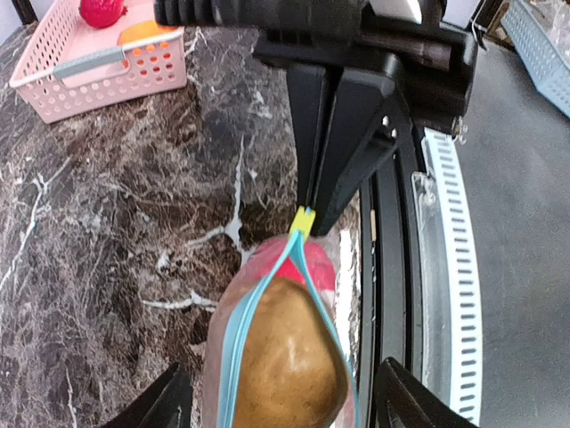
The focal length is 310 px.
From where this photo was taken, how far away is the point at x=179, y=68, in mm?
roughly 297 mm
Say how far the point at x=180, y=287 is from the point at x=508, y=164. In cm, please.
roughly 41 cm
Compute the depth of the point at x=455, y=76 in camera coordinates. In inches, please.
roughly 4 in
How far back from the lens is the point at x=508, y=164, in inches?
roughly 12 in
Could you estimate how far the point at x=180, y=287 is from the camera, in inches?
roughly 9 in
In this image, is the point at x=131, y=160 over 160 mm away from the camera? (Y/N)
Y
